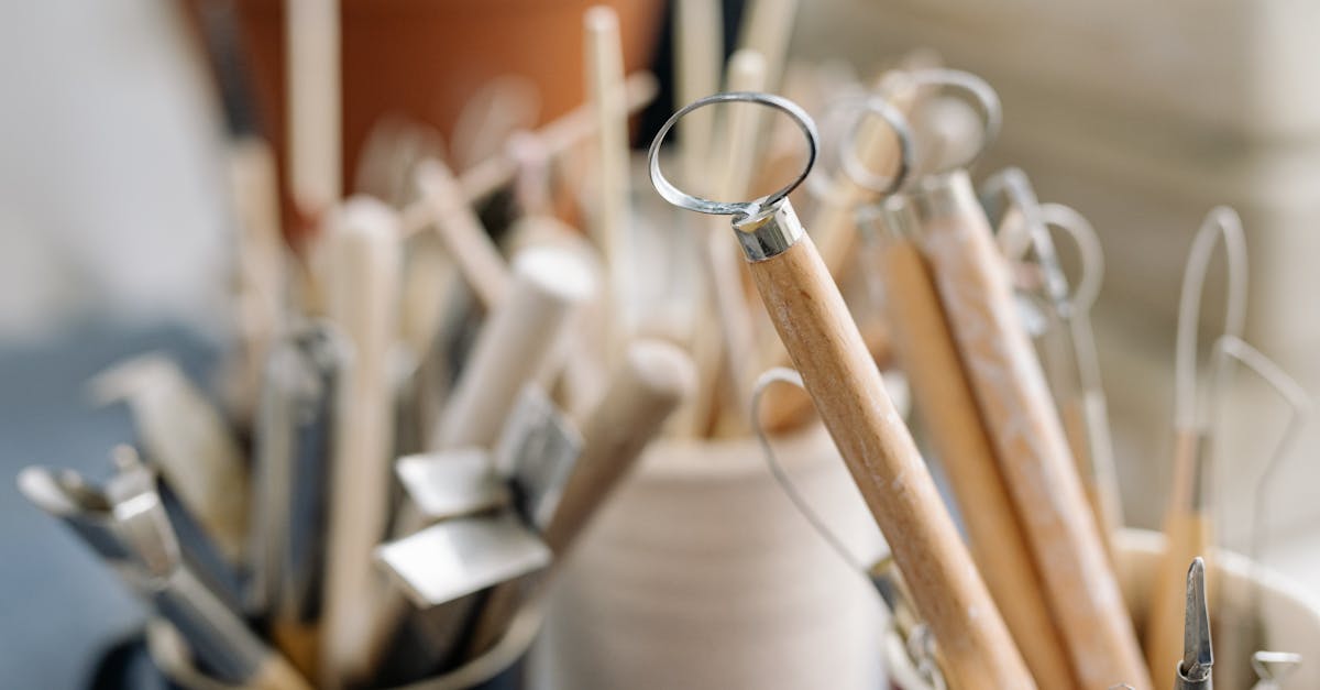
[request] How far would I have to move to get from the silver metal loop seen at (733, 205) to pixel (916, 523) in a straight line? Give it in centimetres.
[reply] 8.6 cm.
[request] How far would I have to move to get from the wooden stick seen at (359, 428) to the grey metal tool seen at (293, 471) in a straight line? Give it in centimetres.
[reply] 2.3 cm.
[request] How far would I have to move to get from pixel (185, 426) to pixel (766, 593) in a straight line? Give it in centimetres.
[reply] 19.5 cm.
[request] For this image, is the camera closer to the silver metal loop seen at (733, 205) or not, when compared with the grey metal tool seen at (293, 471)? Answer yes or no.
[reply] Yes.
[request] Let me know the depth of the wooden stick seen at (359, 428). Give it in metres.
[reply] 0.560 m.
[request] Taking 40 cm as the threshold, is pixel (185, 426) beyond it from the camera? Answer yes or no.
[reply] Yes.
